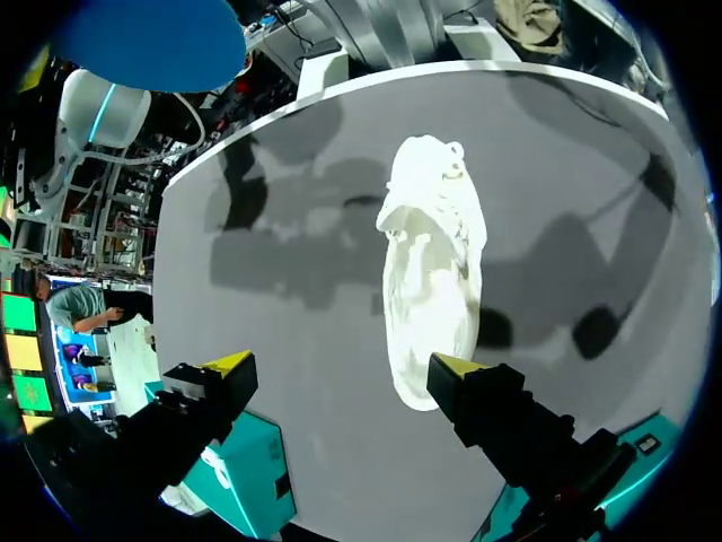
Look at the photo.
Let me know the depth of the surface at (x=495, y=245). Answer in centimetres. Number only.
24.6

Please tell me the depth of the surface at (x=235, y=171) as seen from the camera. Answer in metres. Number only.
0.455

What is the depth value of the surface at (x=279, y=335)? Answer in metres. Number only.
0.362

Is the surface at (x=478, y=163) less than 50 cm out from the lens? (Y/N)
Y.

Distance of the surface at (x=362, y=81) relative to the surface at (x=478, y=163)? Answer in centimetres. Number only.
27.0

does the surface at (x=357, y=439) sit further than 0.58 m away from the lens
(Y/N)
N.

